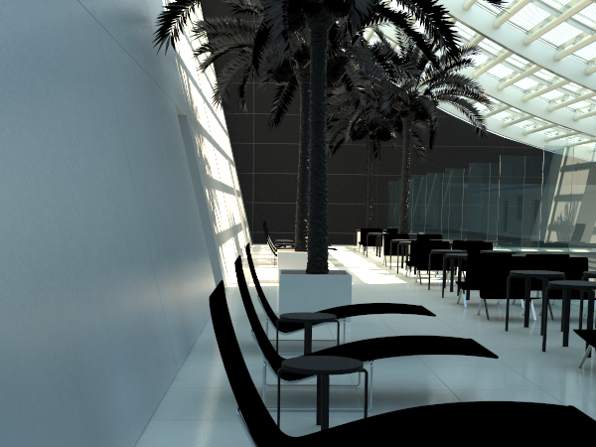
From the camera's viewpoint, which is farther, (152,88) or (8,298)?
(152,88)

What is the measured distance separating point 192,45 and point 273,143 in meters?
13.8

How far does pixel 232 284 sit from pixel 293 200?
19.7 metres

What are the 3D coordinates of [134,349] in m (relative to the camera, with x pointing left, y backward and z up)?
(1.19, -6.27, -0.92)

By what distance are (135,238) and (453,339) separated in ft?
9.37

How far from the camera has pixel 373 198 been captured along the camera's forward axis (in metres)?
37.2

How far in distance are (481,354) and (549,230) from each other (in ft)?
28.6

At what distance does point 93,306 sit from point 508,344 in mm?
6106

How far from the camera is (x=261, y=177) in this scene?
37044mm

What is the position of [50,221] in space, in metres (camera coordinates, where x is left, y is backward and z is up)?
(1.35, -4.77, 0.01)

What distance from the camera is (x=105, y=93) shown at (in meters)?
7.63

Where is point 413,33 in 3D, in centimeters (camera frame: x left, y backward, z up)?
(-174, -1346, 284)

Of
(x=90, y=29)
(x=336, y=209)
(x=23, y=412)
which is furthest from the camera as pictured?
(x=336, y=209)

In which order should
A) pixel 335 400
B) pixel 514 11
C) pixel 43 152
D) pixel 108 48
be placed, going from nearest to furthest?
pixel 43 152
pixel 335 400
pixel 108 48
pixel 514 11

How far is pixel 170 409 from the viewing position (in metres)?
6.56

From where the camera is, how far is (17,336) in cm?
375

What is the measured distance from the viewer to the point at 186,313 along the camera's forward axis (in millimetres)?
9687

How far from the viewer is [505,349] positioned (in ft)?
31.8

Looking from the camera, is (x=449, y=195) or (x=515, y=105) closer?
(x=449, y=195)

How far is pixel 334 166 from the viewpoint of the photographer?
3711 cm

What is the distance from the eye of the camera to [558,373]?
27.0 ft

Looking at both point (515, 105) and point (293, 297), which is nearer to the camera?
point (293, 297)

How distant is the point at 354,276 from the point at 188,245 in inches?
353
